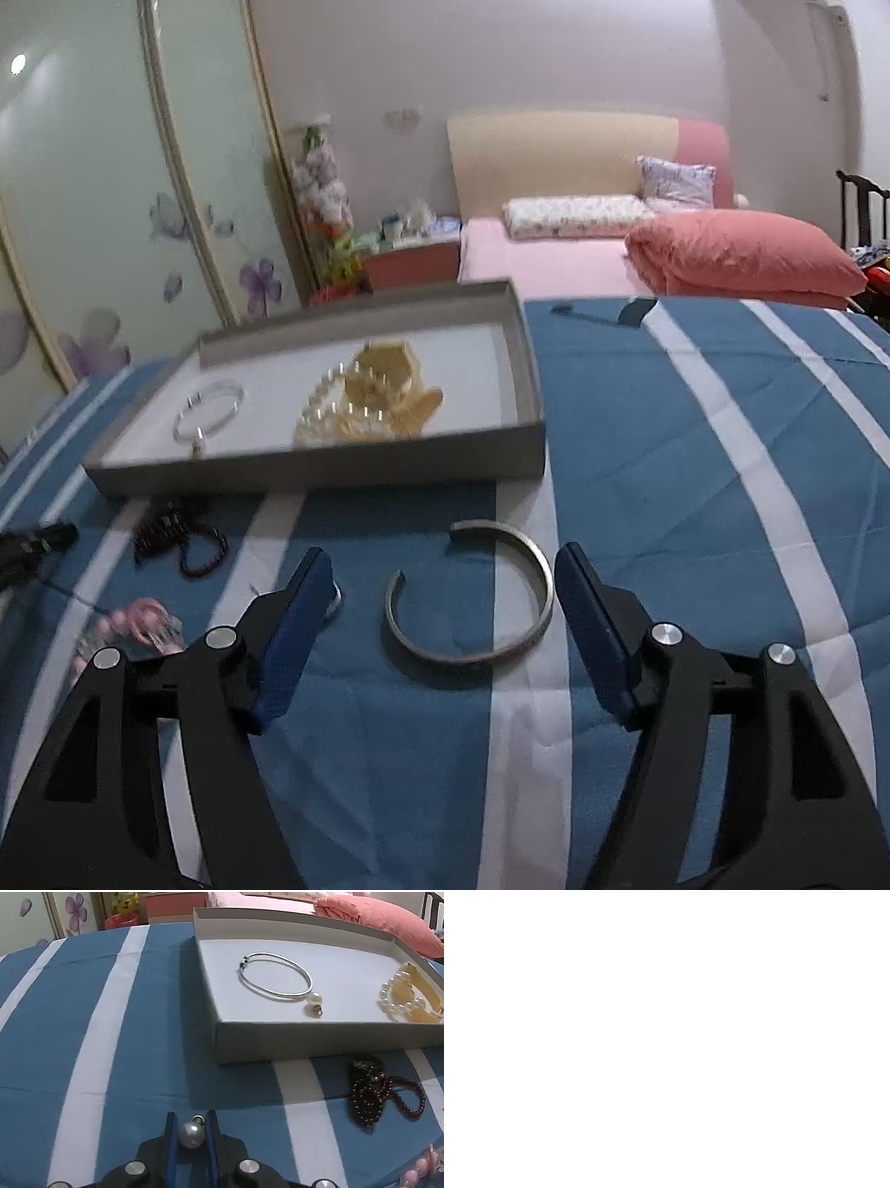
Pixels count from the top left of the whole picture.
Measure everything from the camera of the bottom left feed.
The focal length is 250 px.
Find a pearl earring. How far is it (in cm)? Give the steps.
Location: (191, 1134)
Edge pixels: (192, 1119), (192, 1149)
Span in pixels = 1149 − 1119 = 30 px
Real span ≈ 1.5 cm
Depth = focal length × real span ÷ span in pixels = 250 × 1.5 ÷ 30 = 12.5 cm
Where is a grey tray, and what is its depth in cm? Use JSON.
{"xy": [334, 1038], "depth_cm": 13.6}
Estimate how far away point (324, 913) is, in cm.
110.3
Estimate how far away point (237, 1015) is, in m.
0.178
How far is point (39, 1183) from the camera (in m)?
0.105
